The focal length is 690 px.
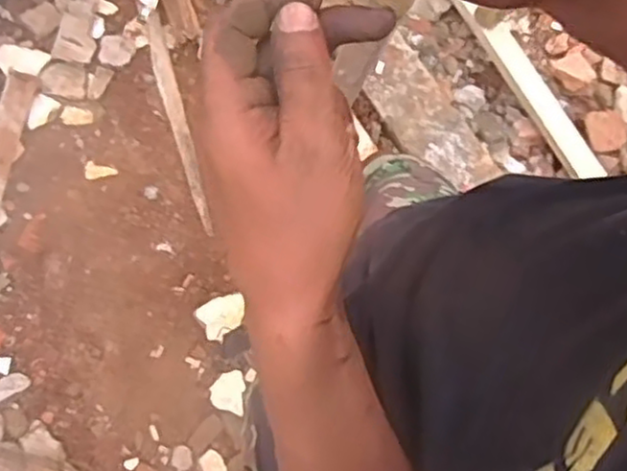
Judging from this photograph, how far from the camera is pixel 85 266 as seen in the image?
138.5 centimetres

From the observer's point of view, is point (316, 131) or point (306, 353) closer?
point (316, 131)

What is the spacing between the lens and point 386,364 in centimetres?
41.4

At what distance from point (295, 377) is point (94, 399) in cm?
115.4

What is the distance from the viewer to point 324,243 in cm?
27.1

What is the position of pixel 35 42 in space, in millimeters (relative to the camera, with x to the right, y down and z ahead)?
(-621, -433, 1481)

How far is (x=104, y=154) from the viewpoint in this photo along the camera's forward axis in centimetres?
144.8

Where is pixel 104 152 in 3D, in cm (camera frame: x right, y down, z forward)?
(-44.9, -18.0, 144.9)

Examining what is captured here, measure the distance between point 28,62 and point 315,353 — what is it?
1.349 meters

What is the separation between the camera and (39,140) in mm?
1408

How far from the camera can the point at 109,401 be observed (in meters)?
1.341

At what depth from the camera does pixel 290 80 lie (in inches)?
10.38

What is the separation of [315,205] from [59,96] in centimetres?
132.3

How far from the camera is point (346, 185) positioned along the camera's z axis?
10.58 inches

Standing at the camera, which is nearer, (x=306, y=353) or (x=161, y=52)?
(x=306, y=353)

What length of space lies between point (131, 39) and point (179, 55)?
11.3 cm

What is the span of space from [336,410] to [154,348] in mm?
1126

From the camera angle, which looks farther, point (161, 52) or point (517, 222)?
point (161, 52)

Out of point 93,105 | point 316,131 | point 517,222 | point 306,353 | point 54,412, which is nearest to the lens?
point 316,131

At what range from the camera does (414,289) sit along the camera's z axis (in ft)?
1.456

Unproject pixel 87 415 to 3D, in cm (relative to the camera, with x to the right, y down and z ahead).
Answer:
(-43.9, 35.1, 132.6)

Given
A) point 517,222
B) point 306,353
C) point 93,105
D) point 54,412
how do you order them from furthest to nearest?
point 93,105, point 54,412, point 517,222, point 306,353

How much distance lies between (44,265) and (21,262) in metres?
0.046
